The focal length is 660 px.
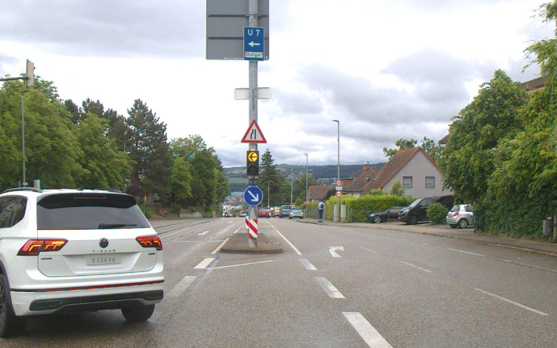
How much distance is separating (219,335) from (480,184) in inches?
1068

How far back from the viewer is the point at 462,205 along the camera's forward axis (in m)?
40.8

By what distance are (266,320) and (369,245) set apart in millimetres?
15808

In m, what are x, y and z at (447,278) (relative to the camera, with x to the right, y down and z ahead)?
(3.50, 2.06, 13.52)

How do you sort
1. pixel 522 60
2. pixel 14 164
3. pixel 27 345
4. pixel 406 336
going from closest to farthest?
1. pixel 27 345
2. pixel 406 336
3. pixel 522 60
4. pixel 14 164

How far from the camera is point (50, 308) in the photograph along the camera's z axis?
6.69 meters

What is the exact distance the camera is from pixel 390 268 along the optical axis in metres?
15.5

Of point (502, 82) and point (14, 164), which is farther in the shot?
point (14, 164)

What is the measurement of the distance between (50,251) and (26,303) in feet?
1.91

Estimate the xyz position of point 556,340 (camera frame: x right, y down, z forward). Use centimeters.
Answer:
(317, 180, 740)

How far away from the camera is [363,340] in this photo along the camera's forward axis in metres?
7.13

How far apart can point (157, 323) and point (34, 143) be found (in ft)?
146

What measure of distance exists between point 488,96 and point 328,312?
27.0 metres

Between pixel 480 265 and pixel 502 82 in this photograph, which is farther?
pixel 502 82

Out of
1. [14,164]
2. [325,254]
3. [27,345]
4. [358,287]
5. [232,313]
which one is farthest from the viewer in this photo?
[14,164]

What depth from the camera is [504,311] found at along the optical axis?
30.6ft

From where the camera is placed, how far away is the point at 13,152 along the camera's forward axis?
43.1 metres

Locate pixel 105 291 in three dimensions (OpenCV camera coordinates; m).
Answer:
(-1.84, 1.19, 6.99)

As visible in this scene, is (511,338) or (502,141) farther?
(502,141)

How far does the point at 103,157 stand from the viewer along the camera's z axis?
73298 millimetres

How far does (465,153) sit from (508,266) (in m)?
17.1

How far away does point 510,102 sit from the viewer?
32.6m

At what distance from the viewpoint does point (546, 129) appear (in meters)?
25.2
